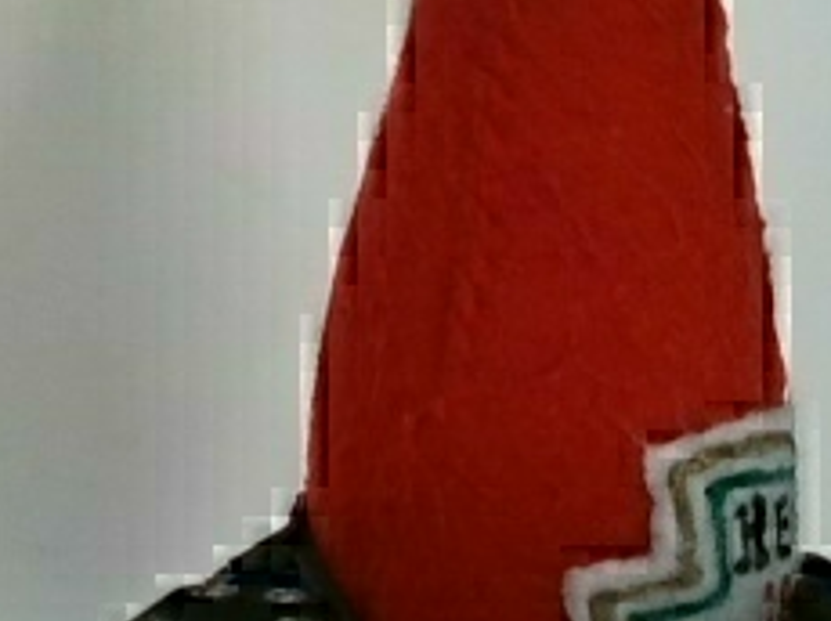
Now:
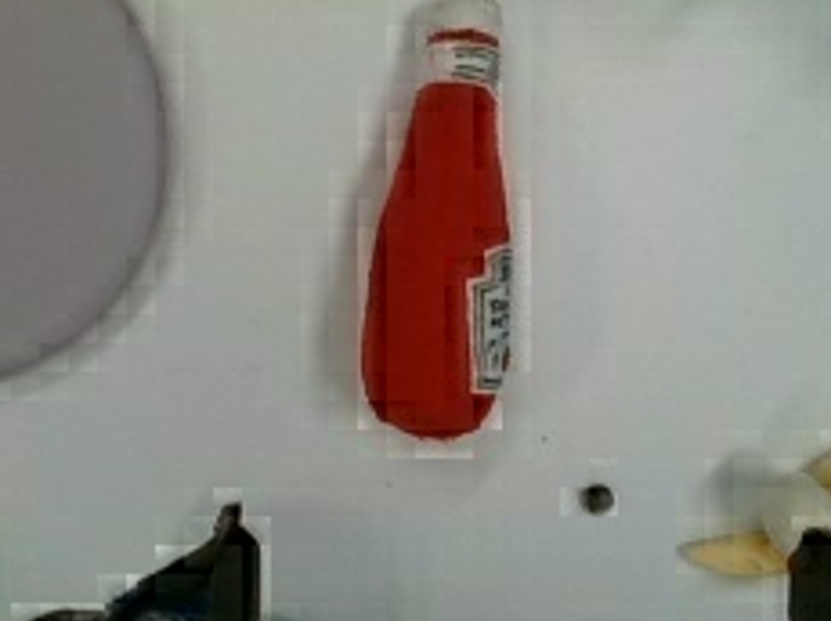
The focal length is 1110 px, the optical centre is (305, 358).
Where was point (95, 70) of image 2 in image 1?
out of view
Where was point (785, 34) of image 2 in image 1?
out of view
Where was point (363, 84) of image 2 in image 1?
out of view
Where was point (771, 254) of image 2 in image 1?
out of view
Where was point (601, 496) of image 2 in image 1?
out of view
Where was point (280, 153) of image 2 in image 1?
out of view
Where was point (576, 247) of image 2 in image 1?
out of view
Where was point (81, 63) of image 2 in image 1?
out of view
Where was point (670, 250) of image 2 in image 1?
out of view
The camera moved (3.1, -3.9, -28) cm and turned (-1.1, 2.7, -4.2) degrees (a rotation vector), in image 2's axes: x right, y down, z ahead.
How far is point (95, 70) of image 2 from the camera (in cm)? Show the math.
Match in image 1: out of view, so can't triangulate
Depth by eye ≈ 45.9 cm
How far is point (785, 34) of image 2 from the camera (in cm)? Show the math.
Match in image 1: out of view, so can't triangulate
Depth by eye ≈ 46.5 cm
